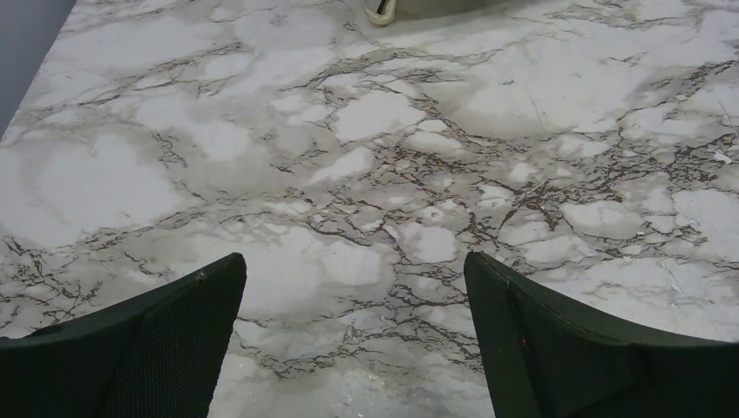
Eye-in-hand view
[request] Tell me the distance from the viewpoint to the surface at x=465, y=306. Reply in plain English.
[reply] The depth is 18.4 cm.
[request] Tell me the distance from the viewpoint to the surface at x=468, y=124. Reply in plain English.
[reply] The depth is 23.7 cm.
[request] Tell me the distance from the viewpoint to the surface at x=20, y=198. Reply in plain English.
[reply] The depth is 23.6 cm.
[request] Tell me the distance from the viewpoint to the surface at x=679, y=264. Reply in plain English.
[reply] The depth is 18.5 cm.
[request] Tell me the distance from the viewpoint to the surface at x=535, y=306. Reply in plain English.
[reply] The depth is 9.0 cm.
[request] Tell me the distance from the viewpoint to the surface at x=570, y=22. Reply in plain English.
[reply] The depth is 27.6 cm.
